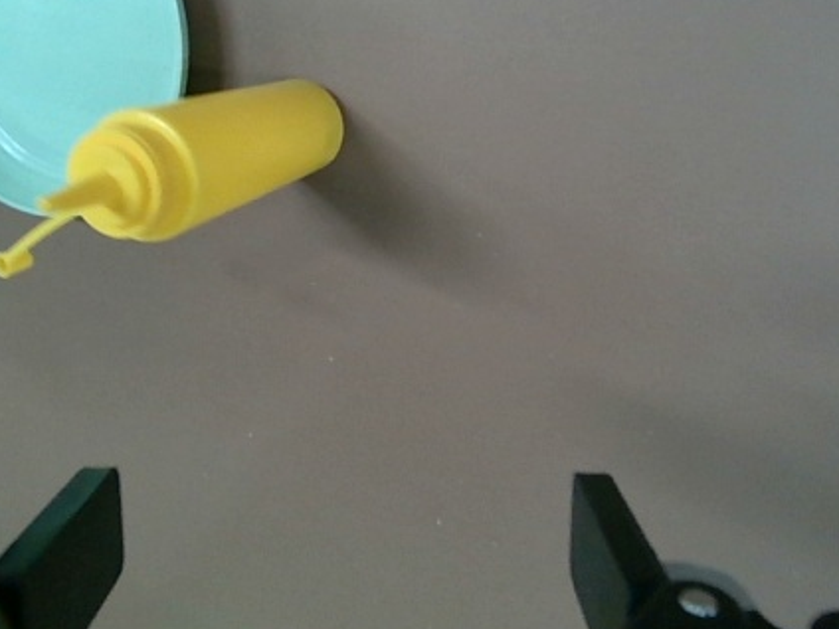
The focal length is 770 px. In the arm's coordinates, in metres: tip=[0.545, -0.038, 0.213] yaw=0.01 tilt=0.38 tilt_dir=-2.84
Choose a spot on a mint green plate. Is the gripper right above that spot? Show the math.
Mint green plate: pixel (40, 24)
Spot straight below the gripper: (540, 240)
Gap right in the picture ≈ -0.284 m
Gap up in the picture ≈ 0.105 m
Picture right, in the arm's axes = (cos(yaw), sin(yaw)) = (cos(0.01), sin(0.01)) = (1.000, 0.010)
Picture up, in the arm's axes = (-sin(yaw), cos(yaw)) = (-0.010, 1.000)
Move = gap right × picture right + gap up × picture up = -0.284 × (1.000, 0.010) + 0.105 × (-0.010, 1.000) = (-0.285, 0.102) m
Goal = tip + move = (0.545, -0.038) + (-0.285, 0.102) = (0.260, 0.064) m
Length of the move = √((-0.285)² + 0.102²) = 0.303 m
Lined up (within 0.02 m)? 0.303 ≥ 0.02, so no
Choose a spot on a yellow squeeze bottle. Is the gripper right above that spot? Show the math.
Yellow squeeze bottle: pixel (159, 169)
Spot straight below the gripper: (540, 240)
Gap right in the picture ≈ -0.099 m
Gap up in the picture ≈ 0.054 m
Picture right, in the arm's axes = (cos(yaw), sin(yaw)) = (cos(0.01), sin(0.01)) = (1.000, 0.010)
Picture up, in the arm's axes = (-sin(yaw), cos(yaw)) = (-0.010, 1.000)
Move = gap right × picture right + gap up × picture up = -0.099 × (1.000, 0.010) + 0.054 × (-0.010, 1.000) = (-0.100, 0.053) m
Goal = tip + move = (0.545, -0.038) + (-0.100, 0.053) = (0.445, 0.015) m
Length of the move = √((-0.100)² + 0.053²) = 0.113 m
Lined up (within 0.02 m)? 0.113 ≥ 0.02, so no
